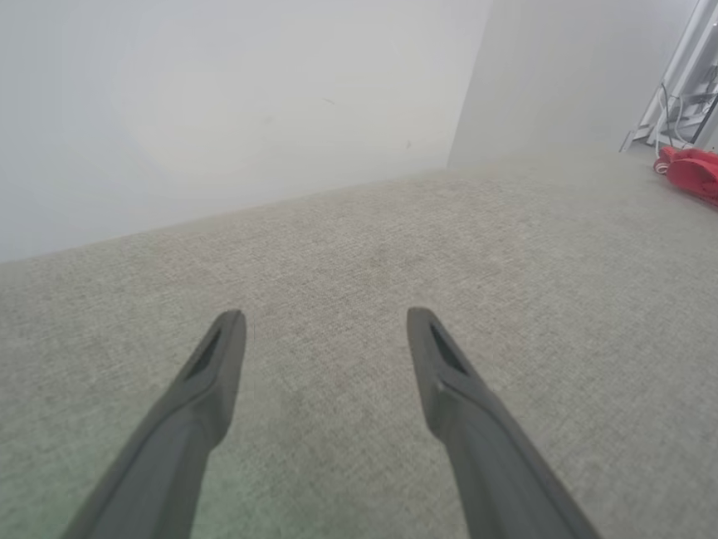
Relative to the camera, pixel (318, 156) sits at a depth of 47.2 centimeters.
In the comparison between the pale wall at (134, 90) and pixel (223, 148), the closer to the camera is the pale wall at (134, 90).
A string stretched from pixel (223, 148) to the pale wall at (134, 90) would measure 9.5 centimeters.
